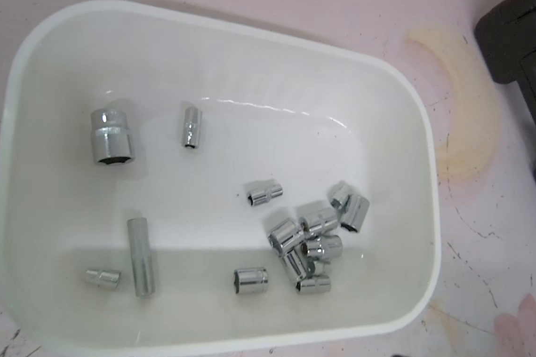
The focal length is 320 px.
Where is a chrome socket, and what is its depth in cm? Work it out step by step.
Position in the image: (110, 136)
Endpoints: (108, 108), (114, 162)
Apparent span = √((114 − 108)² + (162 − 108)²) = 54 px
Physical span ≈ 3.2 cm
Depth = focal length × physical span ÷ apparent span = 320 × 3.2 ÷ 54 = 19.0 cm
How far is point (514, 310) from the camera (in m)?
0.313
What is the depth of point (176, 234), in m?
0.216
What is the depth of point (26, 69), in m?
0.143
